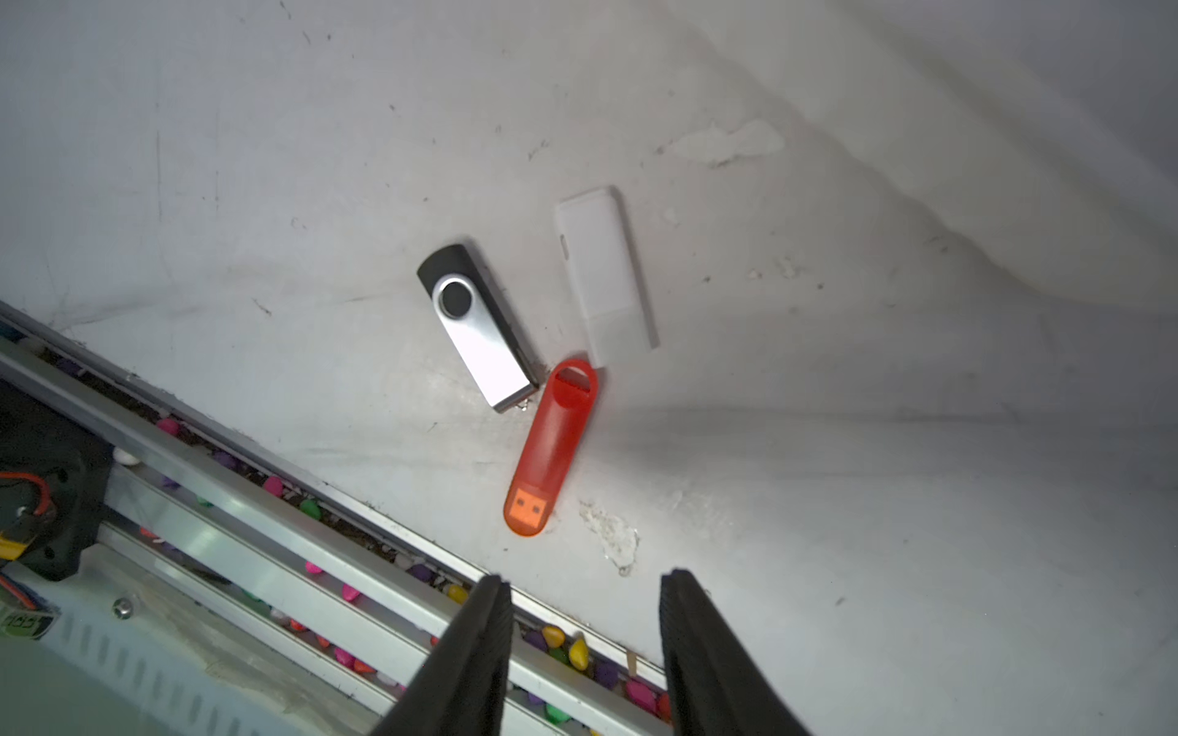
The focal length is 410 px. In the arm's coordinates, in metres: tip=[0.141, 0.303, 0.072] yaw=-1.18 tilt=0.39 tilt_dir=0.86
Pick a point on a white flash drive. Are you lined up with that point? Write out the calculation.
White flash drive: pixel (606, 273)
Where the gripper would land: (612, 493)
Gap right in the image ≈ -0.002 m
Gap up in the image ≈ 0.072 m
Image right, in the arm's axes = (cos(yaw), sin(yaw)) = (cos(-1.18), sin(-1.18)) = (0.381, -0.925)
Image up, in the arm's axes = (-sin(yaw), cos(yaw)) = (0.925, 0.381)
Move = gap right × image right + gap up × image up = -0.002 × (0.381, -0.925) + 0.072 × (0.925, 0.381) = (0.066, 0.029) m
Goal = tip + move = (0.141, 0.303) + (0.066, 0.029) = (0.207, 0.332) m
Length of the move = √(0.066² + 0.029²) = 0.072 m
Lined up (within 0.02 m)? 0.072 ≥ 0.02, so no
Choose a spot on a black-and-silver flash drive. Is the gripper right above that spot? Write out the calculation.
Black-and-silver flash drive: pixel (477, 325)
Where the gripper would land: (612, 493)
Gap right in the image ≈ -0.045 m
Gap up in the image ≈ 0.055 m
Image right, in the arm's axes = (cos(yaw), sin(yaw)) = (cos(-1.18), sin(-1.18)) = (0.381, -0.925)
Image up, in the arm's axes = (-sin(yaw), cos(yaw)) = (0.925, 0.381)
Move = gap right × image right + gap up × image up = -0.045 × (0.381, -0.925) + 0.055 × (0.925, 0.381) = (0.034, 0.063) m
Goal = tip + move = (0.141, 0.303) + (0.034, 0.063) = (0.175, 0.366) m
Length of the move = √(0.034² + 0.063²) = 0.072 m
Lined up (within 0.02 m)? 0.072 ≥ 0.02, so no
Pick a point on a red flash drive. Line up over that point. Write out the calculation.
Red flash drive: pixel (551, 446)
Where the gripper would land: (612, 493)
Gap right in the image ≈ -0.021 m
Gap up in the image ≈ 0.017 m
Image right, in the arm's axes = (cos(yaw), sin(yaw)) = (cos(-1.18), sin(-1.18)) = (0.381, -0.925)
Image up, in the arm's axes = (-sin(yaw), cos(yaw)) = (0.925, 0.381)
Move = gap right × image right + gap up × image up = -0.021 × (0.381, -0.925) + 0.017 × (0.925, 0.381) = (0.008, 0.026) m
Goal = tip + move = (0.141, 0.303) + (0.008, 0.026) = (0.149, 0.329) m
Length of the move = √(0.008² + 0.026²) = 0.027 m
Lined up before moving (within 0.02 m)? 0.027 ≥ 0.02, so no
